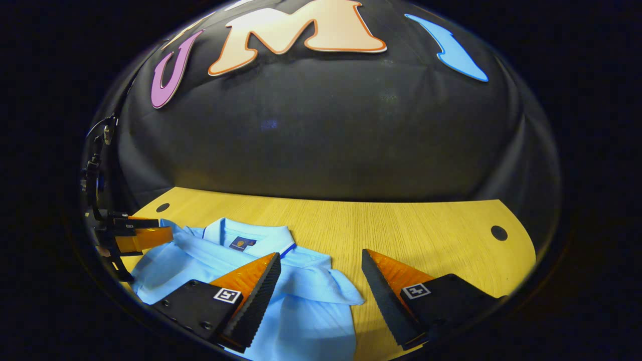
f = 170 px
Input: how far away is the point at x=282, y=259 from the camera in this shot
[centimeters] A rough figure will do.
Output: Depth: 20 cm.
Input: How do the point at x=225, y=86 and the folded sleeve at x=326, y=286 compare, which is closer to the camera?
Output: Going with the folded sleeve at x=326, y=286.
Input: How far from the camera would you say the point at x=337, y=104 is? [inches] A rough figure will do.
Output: Roughly 9 in from the viewpoint.
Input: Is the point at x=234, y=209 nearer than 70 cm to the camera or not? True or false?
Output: True
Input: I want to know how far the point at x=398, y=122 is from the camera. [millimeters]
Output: It's about 241 mm away.
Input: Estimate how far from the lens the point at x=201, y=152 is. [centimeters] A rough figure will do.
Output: That's 31 cm.
